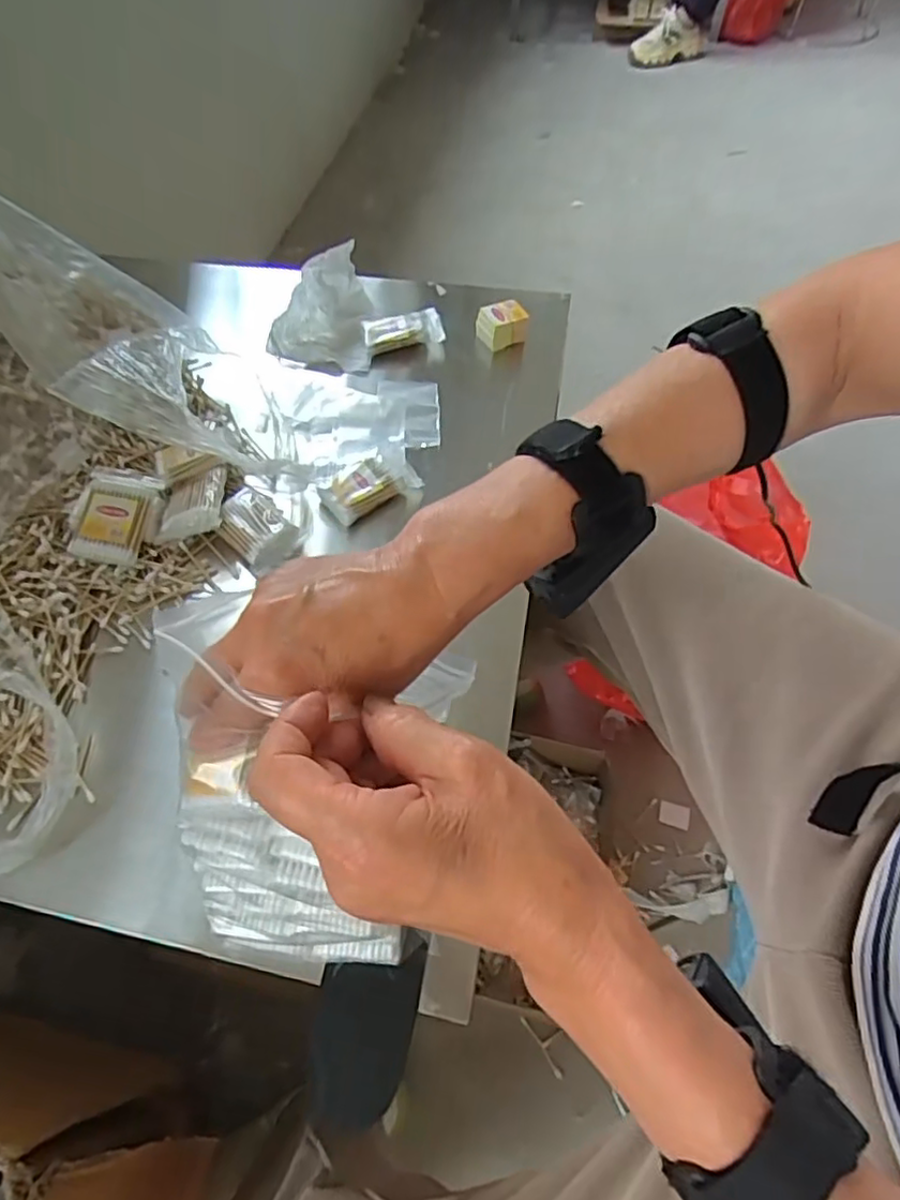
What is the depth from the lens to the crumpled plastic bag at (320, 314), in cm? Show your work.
Edges: (348, 240), (348, 373)
Physical size across the view ≈ 15.5 cm
Apparent size = 373 − 240 = 133 px
Focal length ≈ 670 px
Depth = focal length × physical size / apparent size = 670 × 15.5 / 133 = 78.1 cm
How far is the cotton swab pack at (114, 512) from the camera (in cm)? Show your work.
Edges: (128, 471), (94, 562)
Physical size across the view ≈ 8.7 cm
Apparent size = √((128 − 94)² + (562 − 471)²) = 97 px
Depth = focal length × physical size / apparent size = 670 × 8.7 / 97 = 60.1 cm
